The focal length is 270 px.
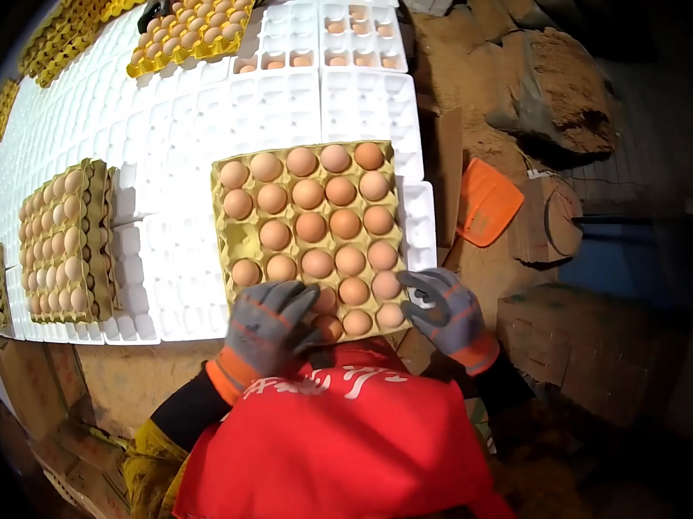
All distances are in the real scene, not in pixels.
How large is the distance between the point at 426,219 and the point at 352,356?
28.7cm

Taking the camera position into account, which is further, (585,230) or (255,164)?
(585,230)

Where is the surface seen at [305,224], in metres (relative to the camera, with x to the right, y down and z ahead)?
(-0.058, -0.048, 0.367)

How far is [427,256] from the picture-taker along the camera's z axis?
50.4 cm

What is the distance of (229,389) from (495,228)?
1.627 meters

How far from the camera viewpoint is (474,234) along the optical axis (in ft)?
4.858

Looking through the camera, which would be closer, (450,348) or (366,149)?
(450,348)

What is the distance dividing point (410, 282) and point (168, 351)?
1454mm

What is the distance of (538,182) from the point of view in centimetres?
131.1

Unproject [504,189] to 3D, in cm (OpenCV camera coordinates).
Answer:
(91.6, -42.0, 132.9)

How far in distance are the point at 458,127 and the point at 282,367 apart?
1.044 m

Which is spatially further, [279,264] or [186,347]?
[186,347]

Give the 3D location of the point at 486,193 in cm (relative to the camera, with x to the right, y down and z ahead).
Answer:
(80.9, -39.6, 137.4)

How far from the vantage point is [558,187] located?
1.212m

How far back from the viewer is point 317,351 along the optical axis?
0.360m

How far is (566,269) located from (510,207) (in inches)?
39.93

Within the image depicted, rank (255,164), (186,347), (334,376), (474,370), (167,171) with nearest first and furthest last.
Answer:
1. (334,376)
2. (474,370)
3. (255,164)
4. (167,171)
5. (186,347)

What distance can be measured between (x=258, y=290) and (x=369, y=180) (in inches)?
8.54

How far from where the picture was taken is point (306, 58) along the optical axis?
0.445 m

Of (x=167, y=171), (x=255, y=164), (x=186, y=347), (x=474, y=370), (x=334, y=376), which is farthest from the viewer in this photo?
(x=186, y=347)

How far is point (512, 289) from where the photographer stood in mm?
1672

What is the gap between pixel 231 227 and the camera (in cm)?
35.8

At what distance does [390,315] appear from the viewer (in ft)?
1.310
